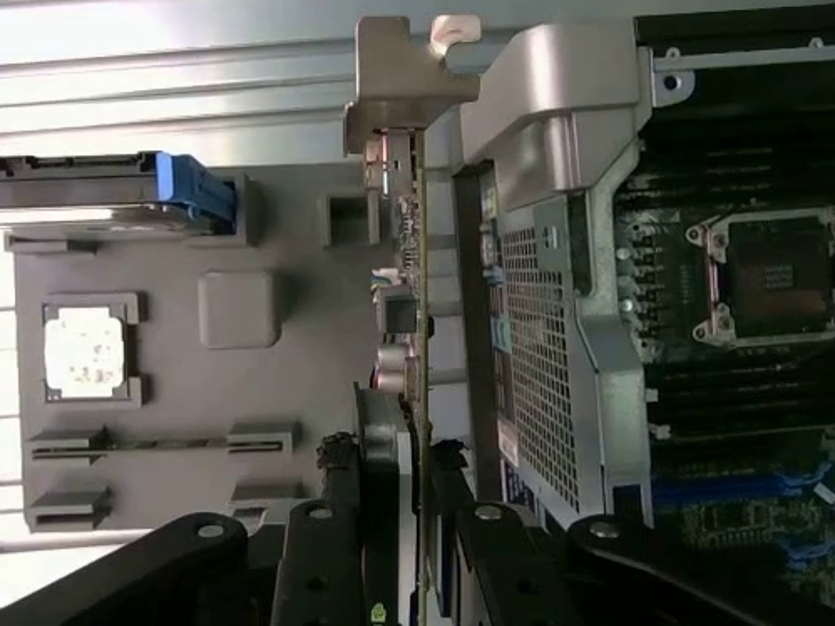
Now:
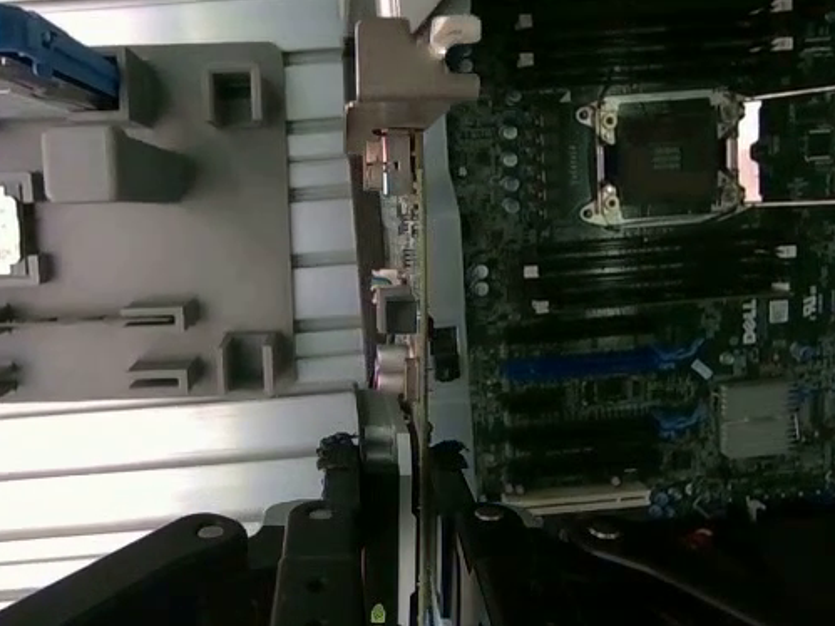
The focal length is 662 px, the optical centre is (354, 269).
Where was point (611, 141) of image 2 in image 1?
[723, 260]
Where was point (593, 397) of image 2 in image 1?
[712, 523]
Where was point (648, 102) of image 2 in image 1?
[758, 221]
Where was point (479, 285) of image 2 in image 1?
hidden
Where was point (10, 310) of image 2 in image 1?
[107, 433]
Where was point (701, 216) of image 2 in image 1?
[817, 335]
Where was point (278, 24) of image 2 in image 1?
hidden
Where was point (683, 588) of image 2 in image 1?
on the gripper
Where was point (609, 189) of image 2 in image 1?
[723, 309]
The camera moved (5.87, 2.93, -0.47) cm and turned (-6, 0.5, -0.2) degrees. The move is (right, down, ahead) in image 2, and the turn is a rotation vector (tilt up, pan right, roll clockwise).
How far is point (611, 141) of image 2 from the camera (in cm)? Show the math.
Match in image 1: (723, 260)
Lens distortion: small
With the camera's turn undone = (723, 260) rotated by (6, -0.5, 0.2) degrees = (718, 192)
Disparity in x = 718 - 611 = 107 px
Pixels from centre = 718 - 354 = 364 px
Depth = (focal length × move right - pixels from centre × move ahead) / disparity = (662 × 5.87 - 364 × (-0.47)) / 107 = (3885.94 - (-171.08)) / 107 = 4057.02 / 107 = 37.9 cm
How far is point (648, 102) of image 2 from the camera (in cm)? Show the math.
Match in image 1: (758, 221)
Lens distortion: small
With the camera's turn undone = (758, 221) rotated by (6, -0.5, 0.2) degrees = (756, 152)
Disparity in x = 756 - 648 = 108 px
Pixels from centre = 756 - 354 = 402 px
Depth = (focal length × move right - pixels from centre × move ahead) / disparity = (662 × 5.87 - 402 × (-0.47)) / 108 = (3885.94 - (-188.94)) / 108 = 4074.88 / 108 = 37.7 cm
